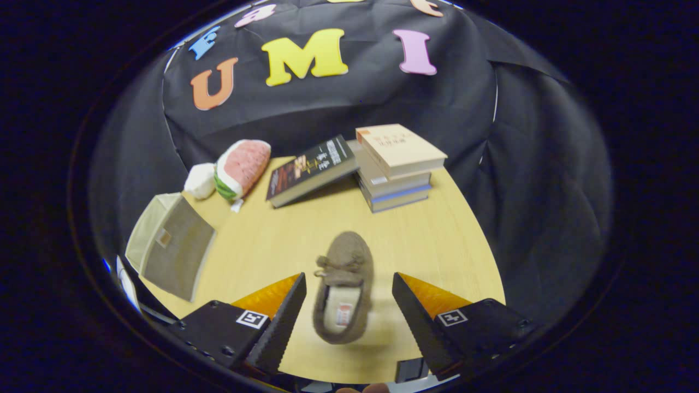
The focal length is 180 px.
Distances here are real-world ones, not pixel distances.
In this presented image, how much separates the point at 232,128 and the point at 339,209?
2.396 ft

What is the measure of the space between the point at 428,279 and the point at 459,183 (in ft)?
2.756

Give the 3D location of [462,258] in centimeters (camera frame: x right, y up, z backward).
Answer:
(21.9, -13.9, -28.9)

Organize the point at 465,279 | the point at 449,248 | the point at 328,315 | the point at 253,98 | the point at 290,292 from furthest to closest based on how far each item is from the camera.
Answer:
the point at 253,98 → the point at 449,248 → the point at 465,279 → the point at 328,315 → the point at 290,292

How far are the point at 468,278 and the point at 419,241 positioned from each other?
14.4 centimetres

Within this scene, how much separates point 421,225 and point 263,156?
23.60 inches

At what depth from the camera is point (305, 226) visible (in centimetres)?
40.5

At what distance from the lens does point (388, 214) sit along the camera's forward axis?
41.8 cm

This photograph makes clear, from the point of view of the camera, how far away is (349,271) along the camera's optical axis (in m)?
0.237

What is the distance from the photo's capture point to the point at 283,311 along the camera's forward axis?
7.6 cm

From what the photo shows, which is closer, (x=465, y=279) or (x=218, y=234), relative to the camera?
(x=465, y=279)

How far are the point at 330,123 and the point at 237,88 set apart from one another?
1.697 ft

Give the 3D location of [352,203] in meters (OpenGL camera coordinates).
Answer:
(-0.006, -0.013, -0.462)

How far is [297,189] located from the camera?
1.432 feet

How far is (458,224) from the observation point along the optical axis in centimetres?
36.5

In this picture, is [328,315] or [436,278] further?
[436,278]

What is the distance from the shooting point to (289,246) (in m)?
0.357

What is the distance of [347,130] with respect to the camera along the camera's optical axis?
70.2 cm

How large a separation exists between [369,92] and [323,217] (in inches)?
22.83

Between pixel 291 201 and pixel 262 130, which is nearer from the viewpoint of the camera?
pixel 291 201

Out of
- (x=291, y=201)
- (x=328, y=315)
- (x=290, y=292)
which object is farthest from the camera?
(x=291, y=201)

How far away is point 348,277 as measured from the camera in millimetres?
225

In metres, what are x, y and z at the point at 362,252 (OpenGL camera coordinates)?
(0.014, -0.101, -0.277)
